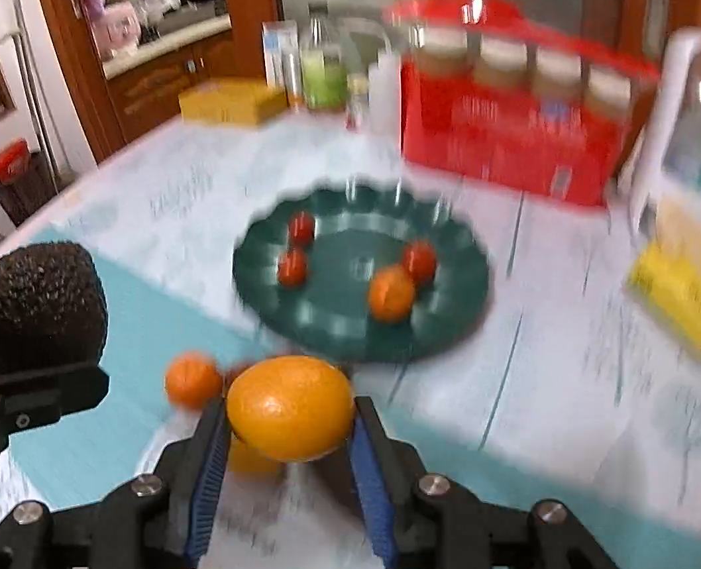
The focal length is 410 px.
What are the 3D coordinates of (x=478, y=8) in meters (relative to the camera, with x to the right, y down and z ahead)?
(0.158, -0.312, 0.370)

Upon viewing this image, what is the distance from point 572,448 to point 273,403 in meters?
0.28

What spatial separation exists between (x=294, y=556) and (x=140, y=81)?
62.56 inches

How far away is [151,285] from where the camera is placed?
0.38 m

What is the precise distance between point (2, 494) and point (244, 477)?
0.737 feet

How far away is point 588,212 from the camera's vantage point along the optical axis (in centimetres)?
47.7

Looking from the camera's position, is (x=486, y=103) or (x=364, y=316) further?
(x=486, y=103)

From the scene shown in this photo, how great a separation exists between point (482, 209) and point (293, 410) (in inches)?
16.94

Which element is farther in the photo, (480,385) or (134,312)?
(134,312)

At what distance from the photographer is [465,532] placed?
5.8 cm

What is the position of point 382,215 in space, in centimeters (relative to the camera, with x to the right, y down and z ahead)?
(3.6, -7.5, 44.1)

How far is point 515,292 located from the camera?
1.243 feet

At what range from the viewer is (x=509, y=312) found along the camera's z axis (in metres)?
0.36

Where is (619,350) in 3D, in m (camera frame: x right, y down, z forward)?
(0.266, 0.059, 0.329)

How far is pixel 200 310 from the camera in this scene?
35.9 centimetres

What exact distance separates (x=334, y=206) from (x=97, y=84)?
1.15 meters

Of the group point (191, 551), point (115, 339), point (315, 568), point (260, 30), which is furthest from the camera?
point (260, 30)

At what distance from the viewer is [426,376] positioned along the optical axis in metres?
0.32

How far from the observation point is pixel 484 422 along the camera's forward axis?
28.7cm

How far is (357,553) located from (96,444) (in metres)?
0.22

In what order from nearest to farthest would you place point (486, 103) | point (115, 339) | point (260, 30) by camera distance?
point (115, 339), point (486, 103), point (260, 30)

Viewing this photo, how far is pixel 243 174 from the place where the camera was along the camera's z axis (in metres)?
0.52

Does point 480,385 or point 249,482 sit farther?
point 480,385
